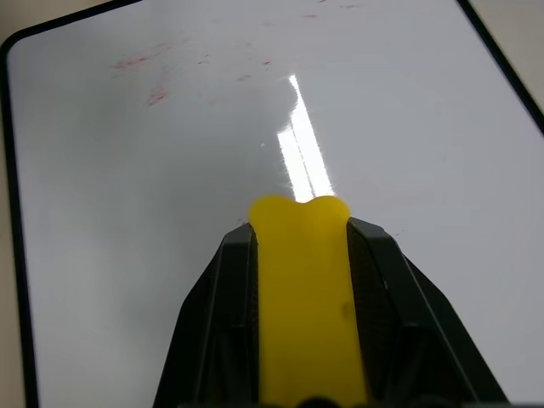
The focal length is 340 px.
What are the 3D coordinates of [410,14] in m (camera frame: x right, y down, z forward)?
(0.058, -0.078, 0.136)

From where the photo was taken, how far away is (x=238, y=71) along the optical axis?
134 mm

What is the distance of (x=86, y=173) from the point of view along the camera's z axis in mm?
126

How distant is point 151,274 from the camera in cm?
11.4

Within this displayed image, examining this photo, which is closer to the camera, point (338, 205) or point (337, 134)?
point (338, 205)

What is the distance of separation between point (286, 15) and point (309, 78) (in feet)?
0.10

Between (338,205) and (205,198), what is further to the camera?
(205,198)

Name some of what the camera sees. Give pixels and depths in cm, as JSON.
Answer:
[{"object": "eraser", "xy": [304, 297], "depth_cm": 8.4}]

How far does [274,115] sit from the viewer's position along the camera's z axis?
0.13 meters

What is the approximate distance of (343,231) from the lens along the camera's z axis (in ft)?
0.30

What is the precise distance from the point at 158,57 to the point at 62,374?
0.402 feet

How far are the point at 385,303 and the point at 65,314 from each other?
0.10 metres

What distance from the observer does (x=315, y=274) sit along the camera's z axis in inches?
3.40

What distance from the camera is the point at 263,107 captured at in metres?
0.13

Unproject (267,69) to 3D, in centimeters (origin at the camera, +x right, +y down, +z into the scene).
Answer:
(0.0, -5.4, 13.4)

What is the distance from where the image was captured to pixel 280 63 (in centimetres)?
13.4

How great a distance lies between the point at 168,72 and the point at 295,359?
117mm

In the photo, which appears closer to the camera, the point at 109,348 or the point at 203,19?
the point at 109,348
